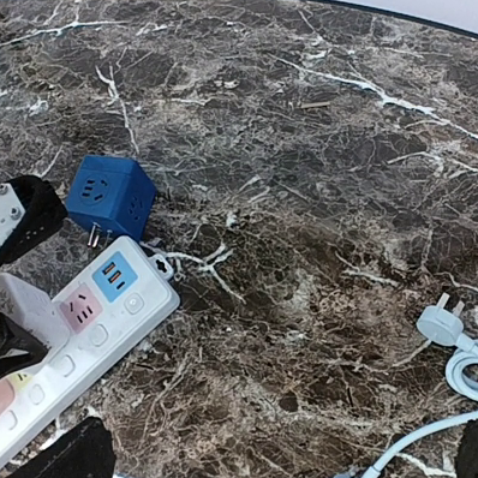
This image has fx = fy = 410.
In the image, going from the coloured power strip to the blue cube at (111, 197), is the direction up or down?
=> up
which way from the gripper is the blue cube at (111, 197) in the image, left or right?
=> left
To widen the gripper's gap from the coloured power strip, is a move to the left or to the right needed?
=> right
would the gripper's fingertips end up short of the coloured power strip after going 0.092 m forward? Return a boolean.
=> true
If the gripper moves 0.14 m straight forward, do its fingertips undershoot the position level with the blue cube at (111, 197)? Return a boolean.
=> true
